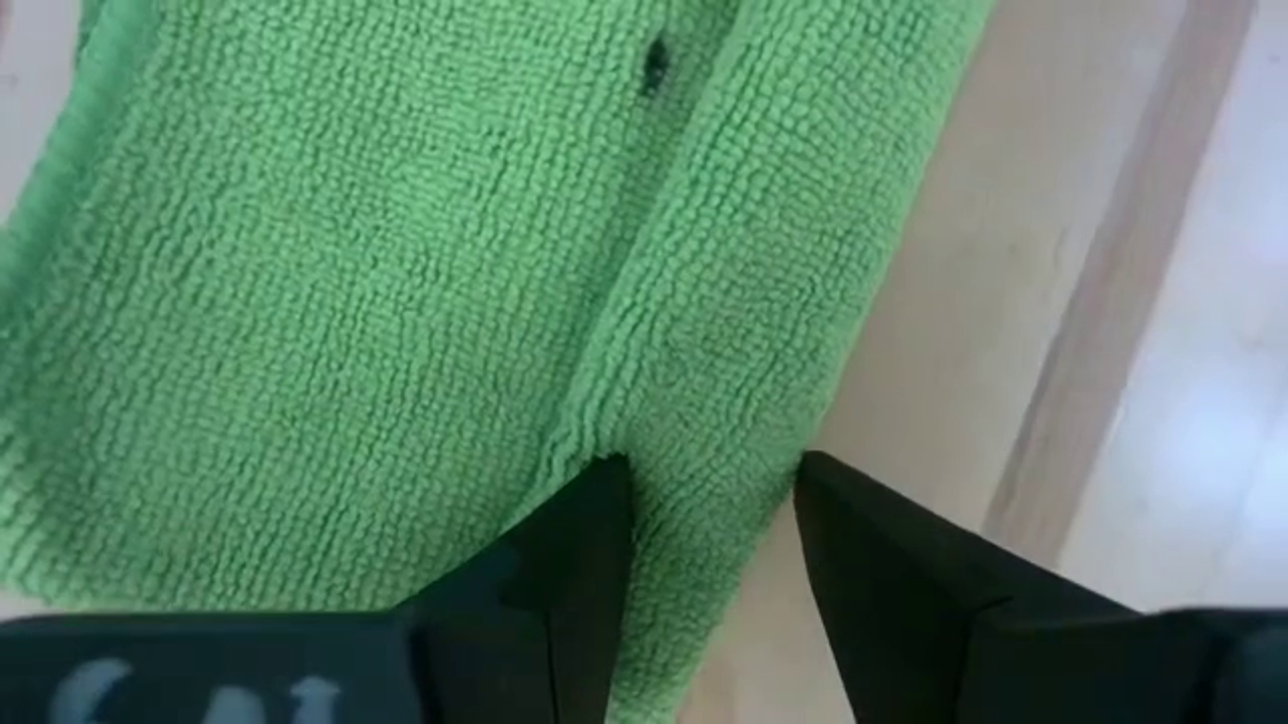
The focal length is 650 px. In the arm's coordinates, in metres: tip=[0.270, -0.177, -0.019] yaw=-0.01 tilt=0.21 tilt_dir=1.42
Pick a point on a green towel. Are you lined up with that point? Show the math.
Green towel: at (693, 411)
Going straight down, the gripper lands at: (709, 482)
Error right in the picture: about -0.004 m
Error up in the picture: about 0.014 m
Picture right, in the arm's axes = (cos(yaw), sin(yaw)) = (cos(-0.01), sin(-0.01)) = (1.000, -0.010)
Picture up, in the arm's axes = (-sin(yaw), cos(yaw)) = (0.010, 1.000)
Move = error right * picture right + error up * picture up = -0.004 * (1.000, -0.010) + 0.014 * (0.010, 1.000) = (-0.004, 0.014) m
Goal = tip + move = (0.270, -0.177) + (-0.004, 0.014) = (0.266, -0.163) m
Distance to move = sqrt((-0.004)^2 + 0.014^2) = 0.015 m
Lined up (within 0.02 m)? 0.015 < 0.02, so yes
